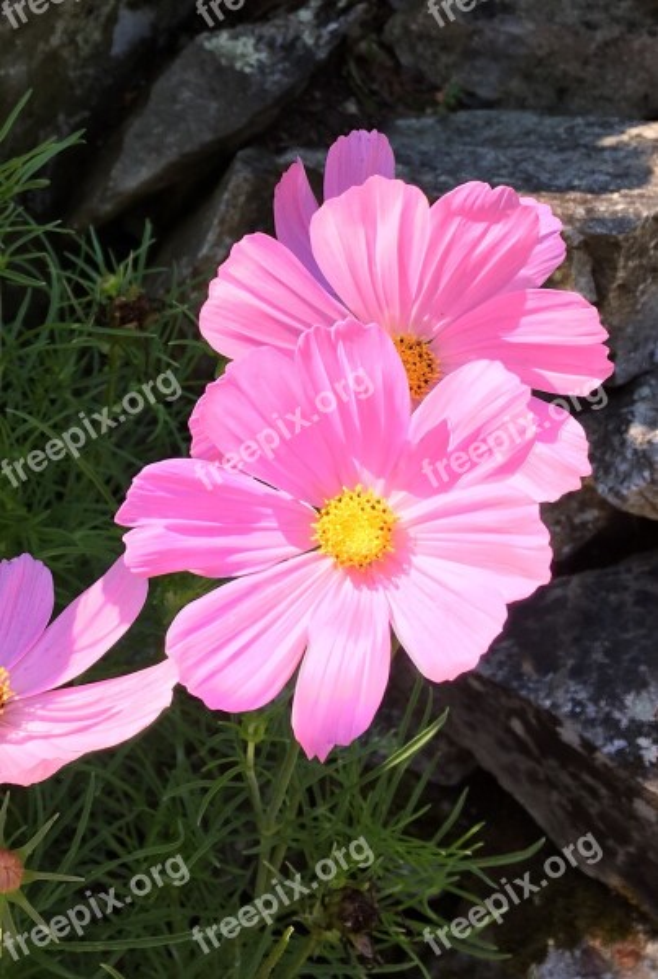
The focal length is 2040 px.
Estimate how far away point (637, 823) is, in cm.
52.1
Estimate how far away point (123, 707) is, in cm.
35.4
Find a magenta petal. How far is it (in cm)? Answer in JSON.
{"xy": [208, 521], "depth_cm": 34.8}
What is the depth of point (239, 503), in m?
0.352
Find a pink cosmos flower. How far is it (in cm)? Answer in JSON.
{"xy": [338, 529], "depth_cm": 35.9}
